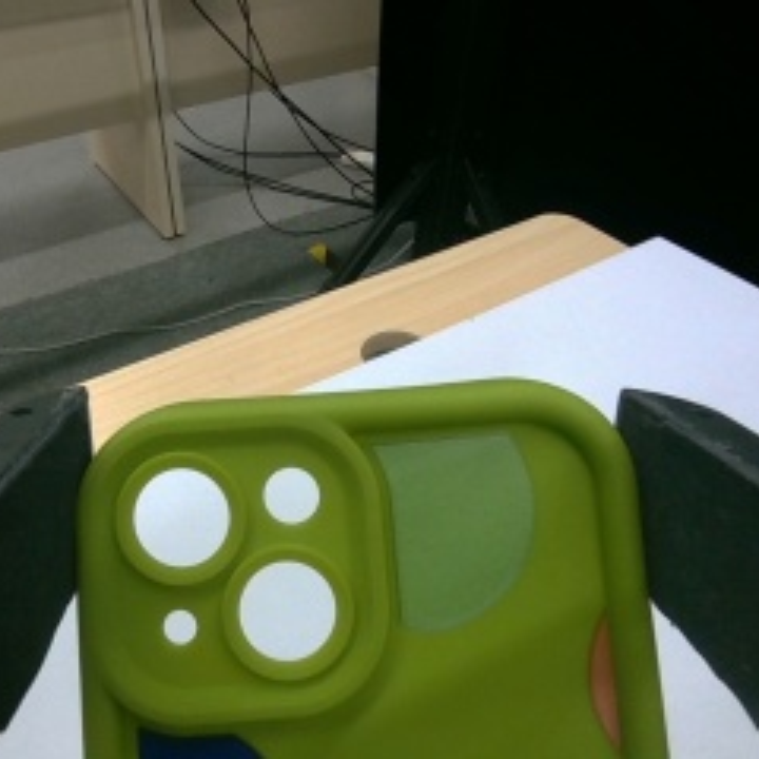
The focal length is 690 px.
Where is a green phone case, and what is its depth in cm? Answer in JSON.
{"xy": [365, 589], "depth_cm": 8.4}
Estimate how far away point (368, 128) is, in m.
2.201
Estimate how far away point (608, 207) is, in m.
1.189
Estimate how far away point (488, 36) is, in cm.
123.0
